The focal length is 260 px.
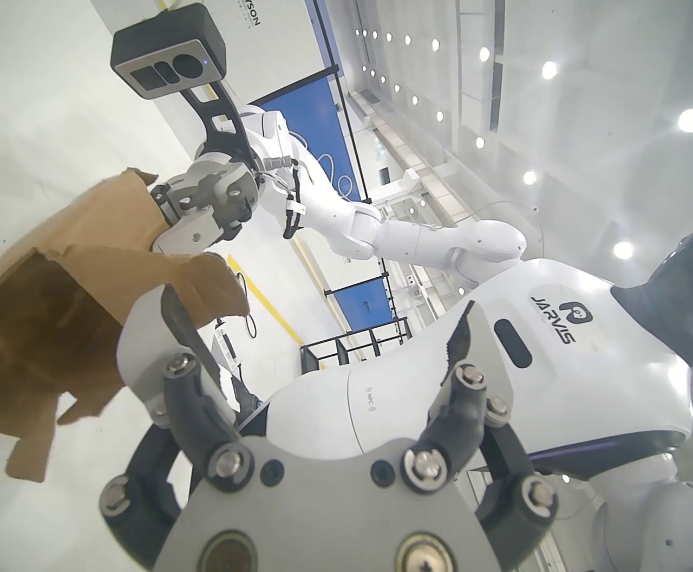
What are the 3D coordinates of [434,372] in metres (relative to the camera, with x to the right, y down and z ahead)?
(0.158, 0.124, 0.390)

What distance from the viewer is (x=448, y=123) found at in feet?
16.45

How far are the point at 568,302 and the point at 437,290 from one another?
555.6 cm

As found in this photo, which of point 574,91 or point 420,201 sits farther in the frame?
point 420,201

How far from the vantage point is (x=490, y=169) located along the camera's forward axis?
4.59 meters

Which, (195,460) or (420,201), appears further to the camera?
(420,201)

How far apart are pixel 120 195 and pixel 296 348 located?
2525mm

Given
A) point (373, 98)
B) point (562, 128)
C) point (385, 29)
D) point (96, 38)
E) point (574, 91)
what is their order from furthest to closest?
point (373, 98)
point (385, 29)
point (562, 128)
point (574, 91)
point (96, 38)

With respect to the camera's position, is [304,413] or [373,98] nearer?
[304,413]

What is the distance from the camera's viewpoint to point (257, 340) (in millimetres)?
1863

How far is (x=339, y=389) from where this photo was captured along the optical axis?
46.9cm

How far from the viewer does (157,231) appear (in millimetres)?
156

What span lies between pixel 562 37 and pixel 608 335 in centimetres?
462.2

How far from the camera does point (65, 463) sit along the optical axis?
195mm

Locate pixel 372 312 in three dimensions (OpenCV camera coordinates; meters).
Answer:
(0.701, 0.356, 4.406)

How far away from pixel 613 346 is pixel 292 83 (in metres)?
3.01

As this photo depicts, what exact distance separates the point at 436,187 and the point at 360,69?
3.25 meters

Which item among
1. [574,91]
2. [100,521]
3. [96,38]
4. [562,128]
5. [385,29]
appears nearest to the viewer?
[100,521]

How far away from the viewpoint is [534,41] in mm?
2997

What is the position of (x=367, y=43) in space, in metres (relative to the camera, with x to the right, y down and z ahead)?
(0.820, -5.466, 5.420)

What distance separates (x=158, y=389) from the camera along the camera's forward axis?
0.08 metres

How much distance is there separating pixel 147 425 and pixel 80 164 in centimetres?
32.1

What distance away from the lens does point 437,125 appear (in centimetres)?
534.1
